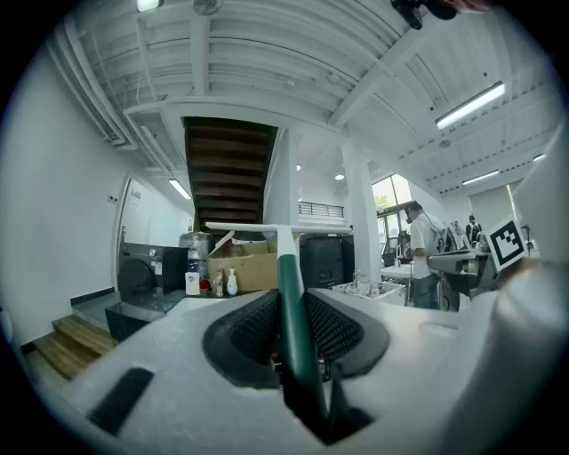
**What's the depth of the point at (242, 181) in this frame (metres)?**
Around 2.101 metres.

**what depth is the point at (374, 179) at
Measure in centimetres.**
It's 569.9 centimetres away.

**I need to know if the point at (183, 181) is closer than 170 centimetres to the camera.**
no

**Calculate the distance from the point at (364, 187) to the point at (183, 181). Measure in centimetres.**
Roughly 367.6 centimetres in a straight line.

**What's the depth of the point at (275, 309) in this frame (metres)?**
Approximately 0.092 metres.

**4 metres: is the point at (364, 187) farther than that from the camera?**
no

